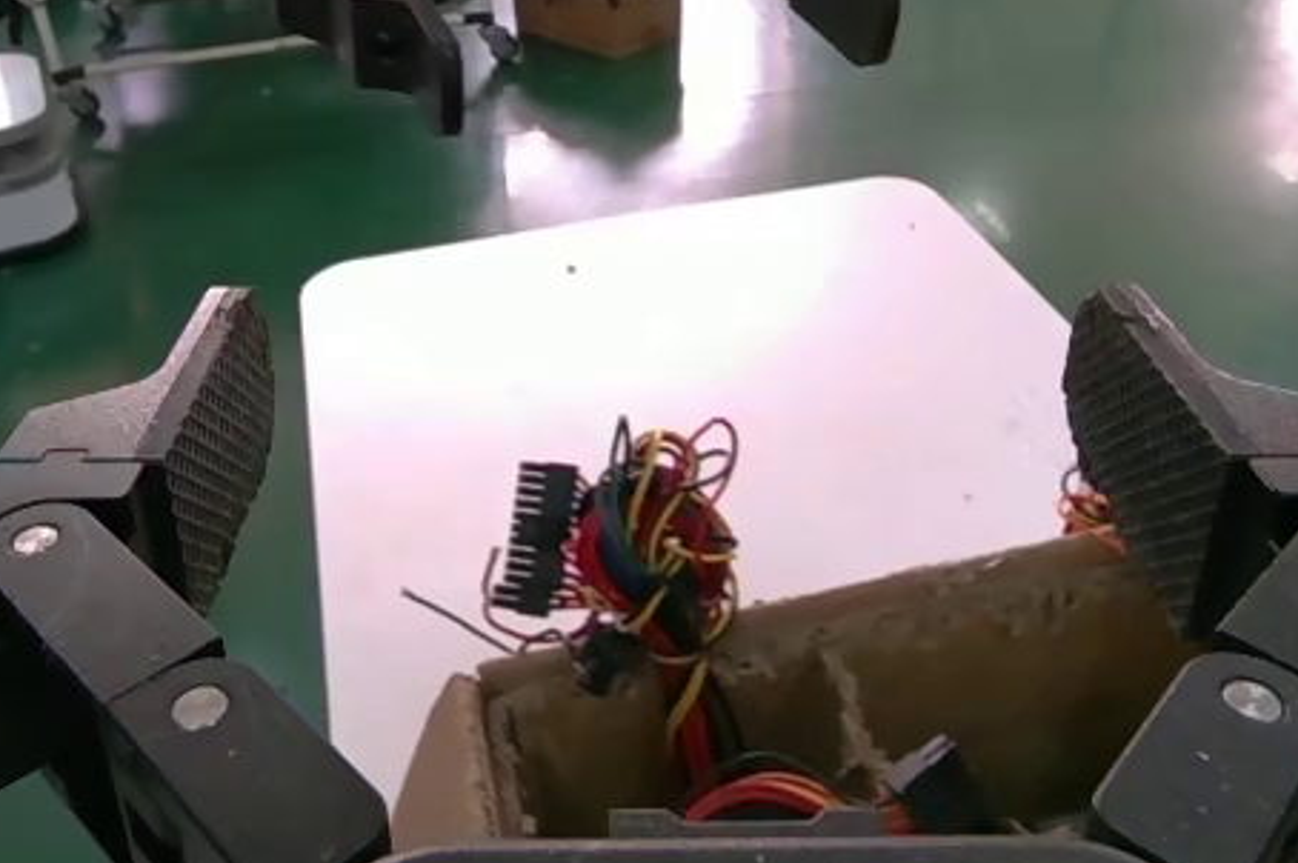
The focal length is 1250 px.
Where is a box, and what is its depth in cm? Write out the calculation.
Location: (601, 7)
Endpoints: (516, 7), (679, 7)
Span in the image = 679 - 516 = 163 px
Physical span ≈ 38.3 cm
Depth = focal length × physical span / span in the image = 1250 × 38.3 / 163 = 293.7 cm
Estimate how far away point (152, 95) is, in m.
2.834
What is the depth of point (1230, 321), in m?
1.888
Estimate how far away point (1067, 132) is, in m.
2.396
